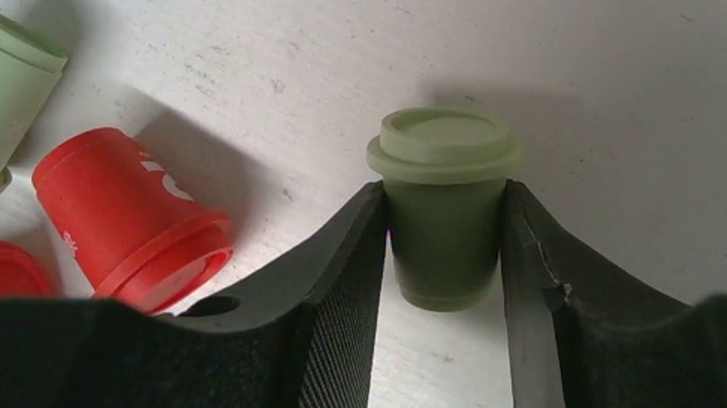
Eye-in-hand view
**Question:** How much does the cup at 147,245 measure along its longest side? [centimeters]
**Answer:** I'd put the cup at 147,245 at 4.6 centimeters.

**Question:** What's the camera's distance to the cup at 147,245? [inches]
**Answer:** Close to 5.1 inches.

